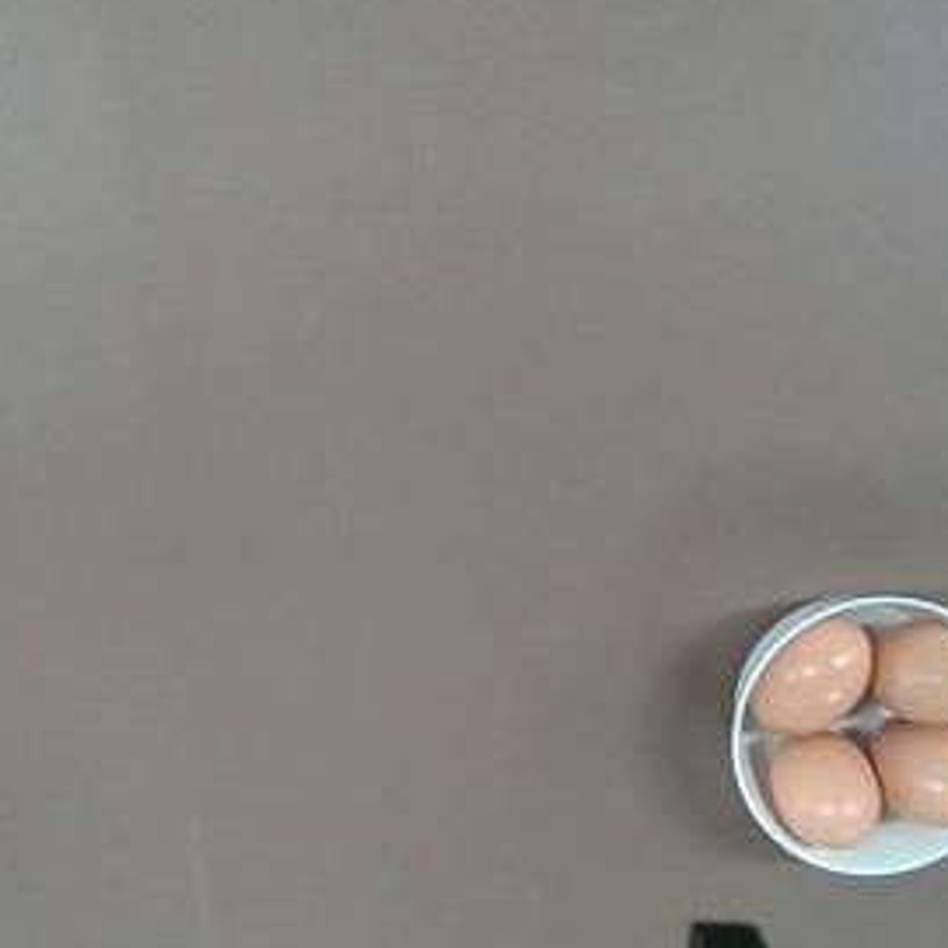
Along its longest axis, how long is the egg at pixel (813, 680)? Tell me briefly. 5.5 cm.
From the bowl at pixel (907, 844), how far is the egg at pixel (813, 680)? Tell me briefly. About 8.8 cm.
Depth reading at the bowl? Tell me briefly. That's 56.2 cm.
